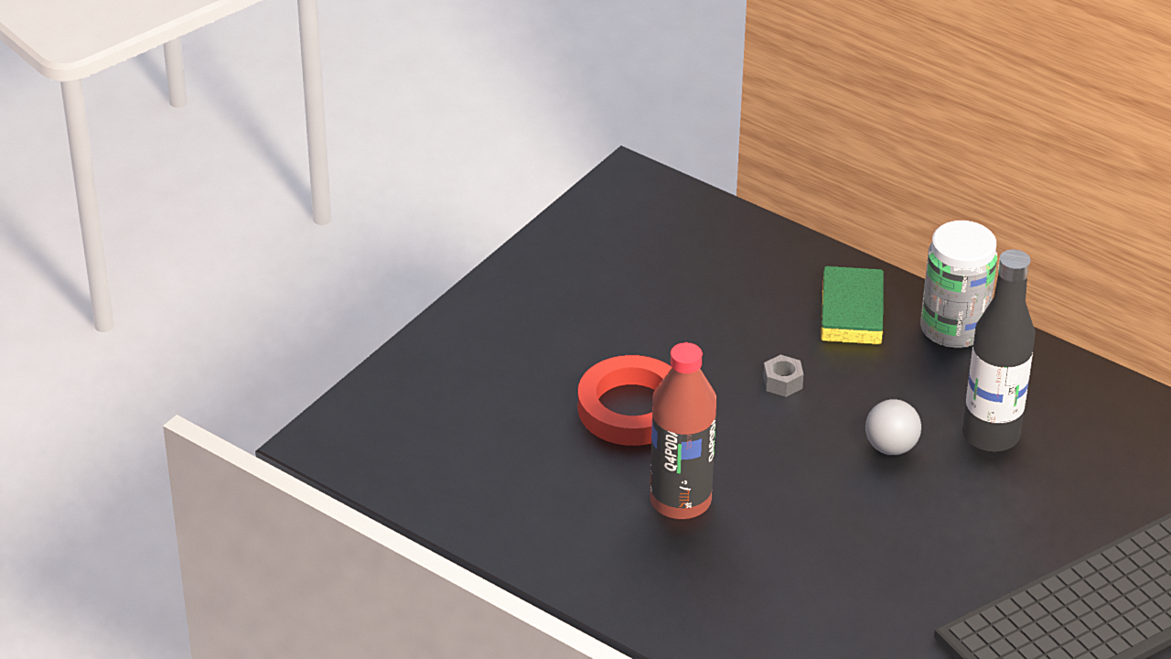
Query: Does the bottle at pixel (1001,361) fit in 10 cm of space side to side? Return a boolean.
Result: True
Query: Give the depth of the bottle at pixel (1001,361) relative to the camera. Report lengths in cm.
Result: 282 cm.
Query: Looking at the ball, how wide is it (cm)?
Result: 6 cm.
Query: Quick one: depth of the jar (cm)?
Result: 296 cm.
